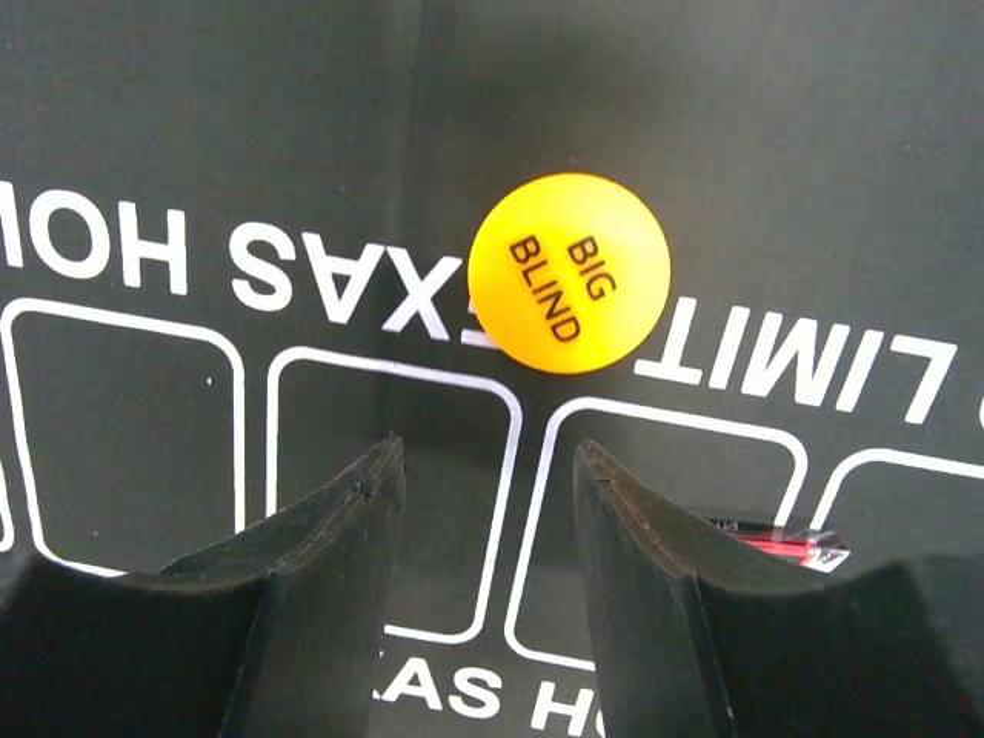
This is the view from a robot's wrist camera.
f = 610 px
How wide is the yellow button seen at (571, 272), for grasping purposes, in centimeters?
4.9
